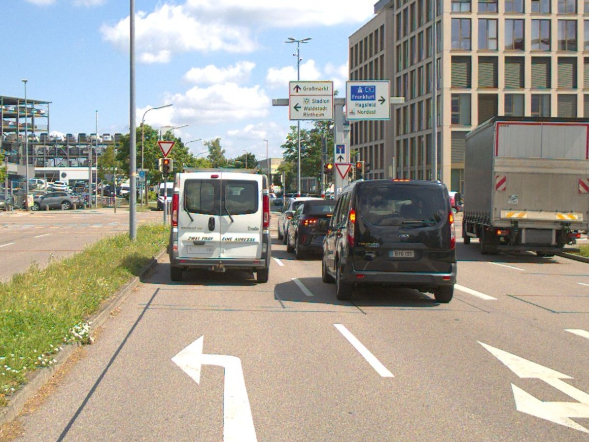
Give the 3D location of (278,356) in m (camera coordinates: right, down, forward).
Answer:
(-0.17, 1.28, 8.19)

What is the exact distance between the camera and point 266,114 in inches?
1507

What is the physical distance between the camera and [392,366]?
25.7 feet

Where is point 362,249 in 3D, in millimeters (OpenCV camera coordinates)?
(1020, 409, 12395)

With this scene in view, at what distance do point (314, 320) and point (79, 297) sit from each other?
314cm

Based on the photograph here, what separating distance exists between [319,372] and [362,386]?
55 centimetres

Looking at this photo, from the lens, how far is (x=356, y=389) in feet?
22.0

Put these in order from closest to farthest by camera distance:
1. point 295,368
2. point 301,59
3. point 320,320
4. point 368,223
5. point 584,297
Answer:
point 295,368 < point 320,320 < point 368,223 < point 584,297 < point 301,59

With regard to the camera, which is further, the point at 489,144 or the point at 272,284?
the point at 489,144

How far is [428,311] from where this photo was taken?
38.8 feet

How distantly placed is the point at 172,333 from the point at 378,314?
3364 millimetres

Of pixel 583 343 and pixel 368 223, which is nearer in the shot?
pixel 583 343

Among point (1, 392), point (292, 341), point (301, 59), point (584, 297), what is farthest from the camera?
point (301, 59)

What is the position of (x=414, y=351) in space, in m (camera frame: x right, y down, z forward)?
(1.24, 1.29, 8.70)

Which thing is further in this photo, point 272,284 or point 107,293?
point 272,284

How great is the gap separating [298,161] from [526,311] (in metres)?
58.6

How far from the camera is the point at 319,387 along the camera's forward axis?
689cm

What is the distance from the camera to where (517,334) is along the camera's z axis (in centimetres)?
1000

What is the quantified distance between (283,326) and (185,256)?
16.0ft

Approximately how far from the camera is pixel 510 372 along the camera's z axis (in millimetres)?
7695

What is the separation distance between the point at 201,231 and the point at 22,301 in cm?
540

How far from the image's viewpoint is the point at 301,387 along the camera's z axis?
681cm

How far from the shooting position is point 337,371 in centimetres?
752
